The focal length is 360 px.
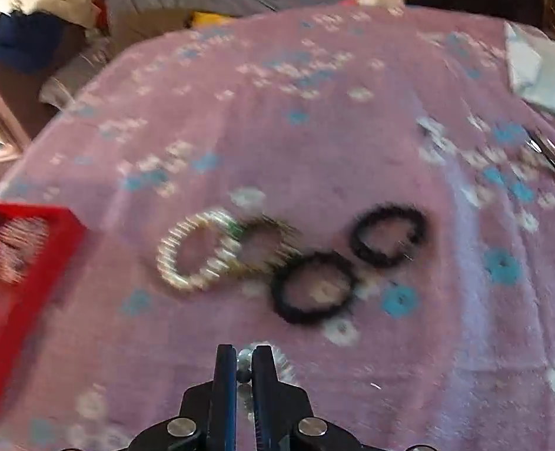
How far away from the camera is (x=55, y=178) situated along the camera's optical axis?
0.41m

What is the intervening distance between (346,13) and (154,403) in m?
0.60

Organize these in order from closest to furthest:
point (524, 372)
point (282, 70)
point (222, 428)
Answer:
point (222, 428) → point (524, 372) → point (282, 70)

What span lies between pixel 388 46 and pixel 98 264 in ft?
1.44

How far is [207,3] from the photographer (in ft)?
4.76

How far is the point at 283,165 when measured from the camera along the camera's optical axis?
0.32m

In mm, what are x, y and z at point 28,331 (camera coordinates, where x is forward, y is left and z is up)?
(254, 219, -90)

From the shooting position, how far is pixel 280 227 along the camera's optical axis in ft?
0.88

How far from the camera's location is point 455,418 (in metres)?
0.16

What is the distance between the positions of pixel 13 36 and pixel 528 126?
1963mm

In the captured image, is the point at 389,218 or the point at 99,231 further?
the point at 99,231

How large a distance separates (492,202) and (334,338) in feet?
0.54

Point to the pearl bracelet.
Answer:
[243, 365]

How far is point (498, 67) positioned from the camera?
365 millimetres

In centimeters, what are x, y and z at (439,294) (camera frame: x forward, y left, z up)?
(21.2, -10.4, -4.2)

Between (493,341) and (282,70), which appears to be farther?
(282,70)

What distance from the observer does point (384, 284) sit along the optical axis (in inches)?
8.93

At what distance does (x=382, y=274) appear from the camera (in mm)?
231
